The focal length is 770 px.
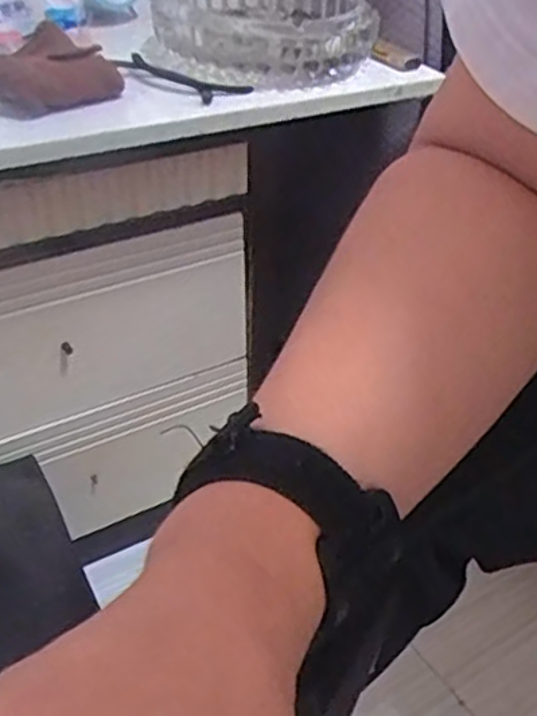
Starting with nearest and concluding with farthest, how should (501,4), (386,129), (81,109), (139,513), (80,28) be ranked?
(501,4)
(81,109)
(80,28)
(386,129)
(139,513)

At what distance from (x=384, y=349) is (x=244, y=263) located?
19.88 inches

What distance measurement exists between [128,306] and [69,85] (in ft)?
0.619

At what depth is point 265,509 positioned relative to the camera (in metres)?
0.213

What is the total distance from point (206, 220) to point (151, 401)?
19.0 centimetres

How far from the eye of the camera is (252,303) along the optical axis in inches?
30.74

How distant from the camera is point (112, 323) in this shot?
0.696 m

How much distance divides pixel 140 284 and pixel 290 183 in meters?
0.167

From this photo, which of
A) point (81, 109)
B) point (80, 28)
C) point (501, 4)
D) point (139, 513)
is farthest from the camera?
point (139, 513)

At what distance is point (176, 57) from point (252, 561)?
56.8 centimetres

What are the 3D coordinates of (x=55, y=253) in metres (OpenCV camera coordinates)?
(-0.167, -0.081, 0.634)

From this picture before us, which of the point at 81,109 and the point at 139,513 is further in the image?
the point at 139,513

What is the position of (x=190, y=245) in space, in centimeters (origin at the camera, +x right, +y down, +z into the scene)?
(-6.8, -9.8, 69.9)

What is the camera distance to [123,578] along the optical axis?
0.864 m

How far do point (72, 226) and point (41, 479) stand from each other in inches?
7.96

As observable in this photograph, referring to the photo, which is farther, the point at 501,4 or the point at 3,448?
the point at 3,448

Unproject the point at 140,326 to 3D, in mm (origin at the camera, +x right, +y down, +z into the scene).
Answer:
(-115, -27, 715)

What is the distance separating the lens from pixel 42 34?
57.8cm

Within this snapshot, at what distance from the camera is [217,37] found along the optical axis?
0.622 m

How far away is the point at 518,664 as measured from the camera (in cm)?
76.5

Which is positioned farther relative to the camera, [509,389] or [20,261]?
[20,261]

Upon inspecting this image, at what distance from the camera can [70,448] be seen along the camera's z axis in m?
0.744

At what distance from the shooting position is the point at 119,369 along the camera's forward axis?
730 millimetres
